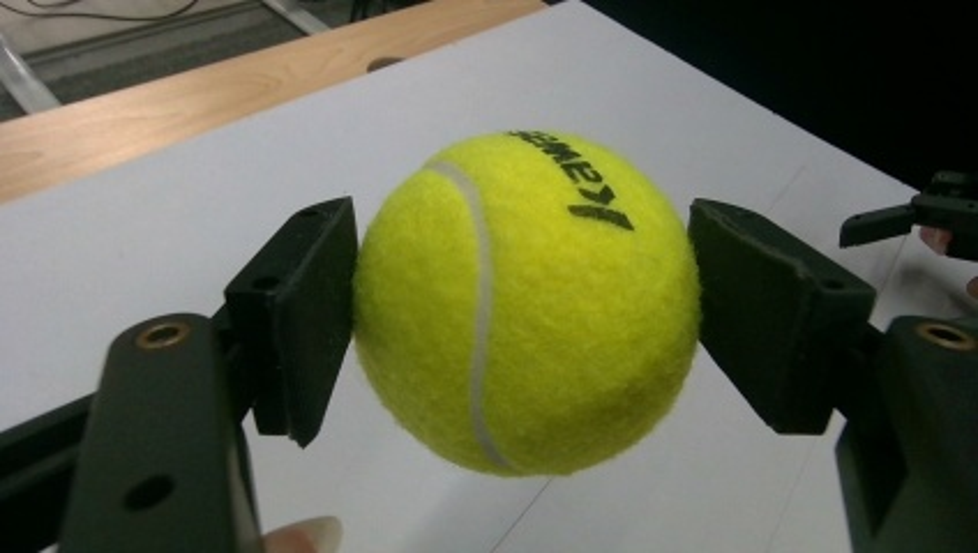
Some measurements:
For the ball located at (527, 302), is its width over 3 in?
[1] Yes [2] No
2
